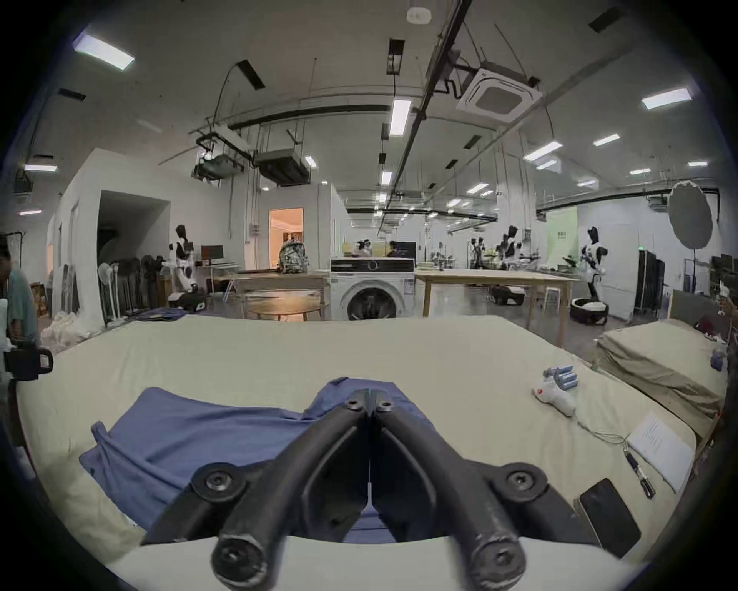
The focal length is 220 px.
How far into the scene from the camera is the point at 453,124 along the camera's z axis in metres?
5.21

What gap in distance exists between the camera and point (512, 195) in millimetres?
5233

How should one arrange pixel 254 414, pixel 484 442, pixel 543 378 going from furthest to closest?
pixel 543 378 → pixel 254 414 → pixel 484 442

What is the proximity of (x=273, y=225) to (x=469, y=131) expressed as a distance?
7340 mm

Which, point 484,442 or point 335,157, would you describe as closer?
point 484,442

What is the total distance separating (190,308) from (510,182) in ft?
27.86

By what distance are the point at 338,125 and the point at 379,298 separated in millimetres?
6911

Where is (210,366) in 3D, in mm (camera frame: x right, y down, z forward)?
(-471, 209, 516)

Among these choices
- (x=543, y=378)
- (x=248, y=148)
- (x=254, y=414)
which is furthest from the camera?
(x=248, y=148)

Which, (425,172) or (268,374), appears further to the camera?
(425,172)

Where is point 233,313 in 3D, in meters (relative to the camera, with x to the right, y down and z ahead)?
(-2.287, 0.300, 3.226)

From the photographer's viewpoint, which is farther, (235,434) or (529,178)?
(529,178)

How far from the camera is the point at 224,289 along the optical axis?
4.86 meters

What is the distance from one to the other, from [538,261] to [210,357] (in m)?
5.53

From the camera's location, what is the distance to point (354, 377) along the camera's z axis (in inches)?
21.07

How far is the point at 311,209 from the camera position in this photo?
20.039 ft

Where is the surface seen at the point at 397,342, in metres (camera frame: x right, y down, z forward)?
(0.102, 0.167, 0.759)

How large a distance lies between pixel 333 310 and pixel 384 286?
40.5 centimetres

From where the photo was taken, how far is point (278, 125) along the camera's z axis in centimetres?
512.5

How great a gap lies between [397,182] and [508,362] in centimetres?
816.5

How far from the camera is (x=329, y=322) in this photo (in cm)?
100.4

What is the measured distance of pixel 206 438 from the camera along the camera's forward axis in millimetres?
263

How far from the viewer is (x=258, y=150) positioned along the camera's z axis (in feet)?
16.26
